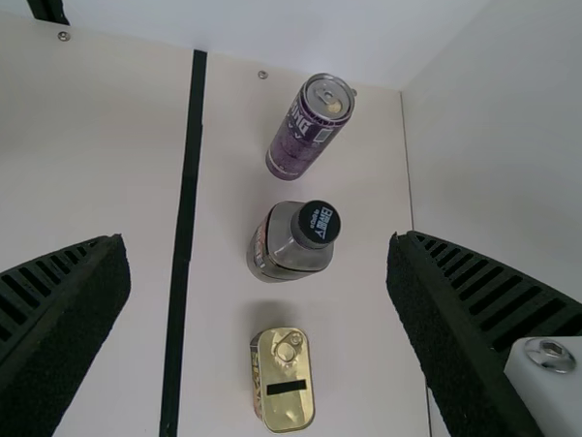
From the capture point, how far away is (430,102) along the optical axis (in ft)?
1.757

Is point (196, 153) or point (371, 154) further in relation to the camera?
point (371, 154)

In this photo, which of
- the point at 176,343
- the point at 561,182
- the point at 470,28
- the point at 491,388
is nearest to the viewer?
the point at 491,388

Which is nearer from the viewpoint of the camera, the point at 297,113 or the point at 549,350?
the point at 549,350

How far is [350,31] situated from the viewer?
494 mm

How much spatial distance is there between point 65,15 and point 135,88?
0.394 ft

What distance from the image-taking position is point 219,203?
0.467 m

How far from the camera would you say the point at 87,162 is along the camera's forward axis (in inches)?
17.11

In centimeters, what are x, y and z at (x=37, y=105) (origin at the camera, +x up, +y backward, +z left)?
(13.3, -43.6, 29.7)

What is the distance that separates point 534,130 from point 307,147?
0.742ft

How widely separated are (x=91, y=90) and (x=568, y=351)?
0.524 m

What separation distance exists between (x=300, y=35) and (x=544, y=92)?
0.293 meters

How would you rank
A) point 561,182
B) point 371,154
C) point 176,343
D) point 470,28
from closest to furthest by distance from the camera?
point 561,182
point 176,343
point 470,28
point 371,154

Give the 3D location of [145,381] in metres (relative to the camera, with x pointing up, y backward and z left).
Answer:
(-0.168, -0.389, 0.150)

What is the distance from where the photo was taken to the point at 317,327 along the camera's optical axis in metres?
0.460

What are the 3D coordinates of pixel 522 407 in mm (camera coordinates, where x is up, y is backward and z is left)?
(-29, -58, -36)

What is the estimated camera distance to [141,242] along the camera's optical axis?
0.427 meters

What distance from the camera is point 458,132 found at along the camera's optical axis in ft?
1.569

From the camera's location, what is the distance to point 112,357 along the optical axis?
1.266ft

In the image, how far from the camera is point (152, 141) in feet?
1.525

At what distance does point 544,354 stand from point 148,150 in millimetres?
464

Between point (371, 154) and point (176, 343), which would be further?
point (371, 154)

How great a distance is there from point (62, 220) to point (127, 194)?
0.073 metres
